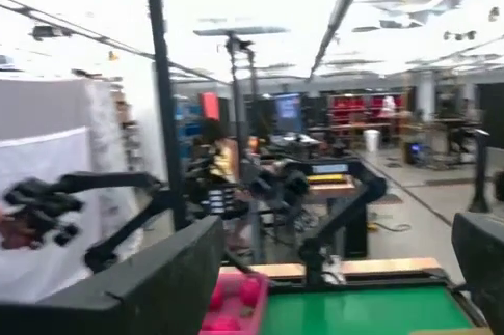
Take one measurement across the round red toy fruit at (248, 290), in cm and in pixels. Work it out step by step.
Physical size ≈ 7.2 cm
Edge pixels: (246, 304), (252, 277)
Size in pixels = √((252 - 246)² + (304 - 277)²) = 28 px
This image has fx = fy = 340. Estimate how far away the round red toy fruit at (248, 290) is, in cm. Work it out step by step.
Depth = focal length × physical size / size in pixels = 340 × 7.2 / 28 = 87.4 cm
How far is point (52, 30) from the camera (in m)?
4.036
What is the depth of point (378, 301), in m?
0.902
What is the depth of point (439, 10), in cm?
472.3
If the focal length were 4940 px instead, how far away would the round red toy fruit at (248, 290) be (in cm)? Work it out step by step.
Depth = focal length × physical size / size in pixels = 4940 × 7.2 / 28 = 1270.3 cm
